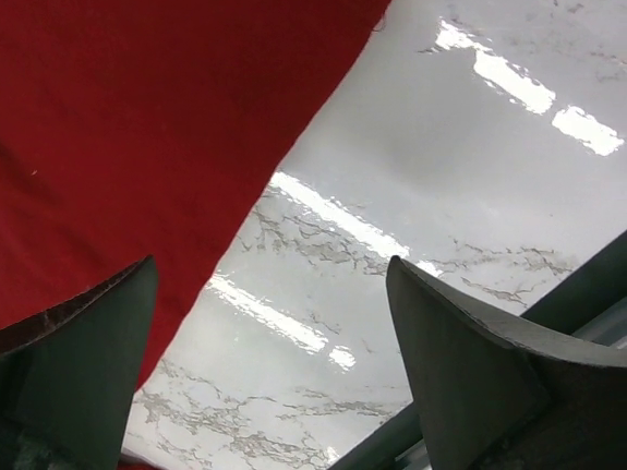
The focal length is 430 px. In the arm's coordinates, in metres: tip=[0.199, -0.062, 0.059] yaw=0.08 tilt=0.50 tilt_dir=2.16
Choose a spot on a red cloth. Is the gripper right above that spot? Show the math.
Red cloth: pixel (121, 93)
Where the gripper would land: (300, 208)
Offset right in the image: about -0.081 m
Offset up in the image: about 0.050 m
Image right, in the arm's axes = (cos(yaw), sin(yaw)) = (cos(0.08), sin(0.08)) = (0.997, 0.080)
Image up, in the arm's axes = (-sin(yaw), cos(yaw)) = (-0.080, 0.997)
Move = offset right * image right + offset up * image up = -0.081 * (0.997, 0.080) + 0.050 * (-0.080, 0.997) = (-0.085, 0.043) m
New position = tip + move = (0.199, -0.062) + (-0.085, 0.043) = (0.114, -0.019) m
Distance to move = sqrt((-0.085)^2 + 0.043^2) = 0.095 m
Lined up (within 0.02 m)? 0.095 >= 0.02, so no
